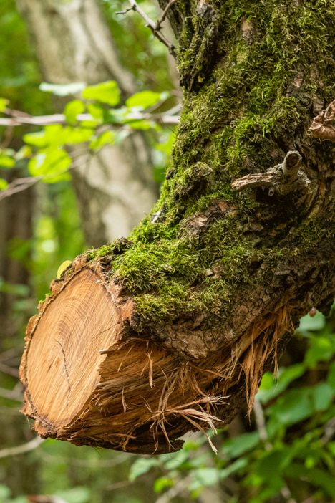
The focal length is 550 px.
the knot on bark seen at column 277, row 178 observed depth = 60.9 cm
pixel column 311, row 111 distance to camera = 63.7 cm
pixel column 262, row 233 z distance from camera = 63.3 cm
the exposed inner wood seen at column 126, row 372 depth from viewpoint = 59.3 cm
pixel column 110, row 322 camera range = 59.3 cm
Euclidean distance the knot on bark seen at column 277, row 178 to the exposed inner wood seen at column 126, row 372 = 26.9 cm
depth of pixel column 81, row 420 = 60.1 cm
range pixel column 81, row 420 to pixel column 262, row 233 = 29.0 cm
